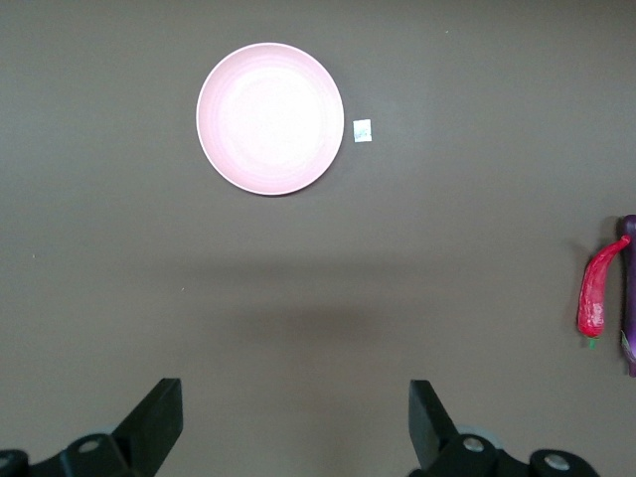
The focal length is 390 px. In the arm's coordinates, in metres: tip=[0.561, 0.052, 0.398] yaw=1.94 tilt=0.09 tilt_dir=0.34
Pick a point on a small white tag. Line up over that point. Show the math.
Small white tag: at (363, 131)
Spot straight below the gripper: (314, 237)
Error right in the picture ~ 0.071 m
Error up in the picture ~ 0.148 m
Picture right, in the arm's axes = (cos(yaw), sin(yaw)) = (cos(1.94), sin(1.94)) = (-0.361, 0.933)
Picture up, in the arm's axes = (-sin(yaw), cos(yaw)) = (-0.933, -0.361)
Move = error right * picture right + error up * picture up = 0.071 * (-0.361, 0.933) + 0.148 * (-0.933, -0.361) = (-0.164, 0.013) m
New position = tip + move = (0.561, 0.052) + (-0.164, 0.013) = (0.397, 0.065) m
Distance to move = sqrt((-0.164)**2 + 0.013**2) = 0.165 m
Lined up already (within 0.02 m)? 0.165 >= 0.02, so no
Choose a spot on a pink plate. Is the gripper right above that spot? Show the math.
Pink plate: at (270, 116)
Spot straight below the gripper: (314, 237)
Error right in the picture ~ -0.057 m
Error up in the picture ~ 0.170 m
Picture right, in the arm's axes = (cos(yaw), sin(yaw)) = (cos(1.94), sin(1.94)) = (-0.361, 0.933)
Picture up, in the arm's axes = (-sin(yaw), cos(yaw)) = (-0.933, -0.361)
Move = error right * picture right + error up * picture up = -0.057 * (-0.361, 0.933) + 0.170 * (-0.933, -0.361) = (-0.138, -0.115) m
New position = tip + move = (0.561, 0.052) + (-0.138, -0.115) = (0.423, -0.063) m
Distance to move = sqrt((-0.138)**2 + (-0.115)**2) = 0.180 m
Lined up (within 0.02 m)? 0.180 >= 0.02, so no
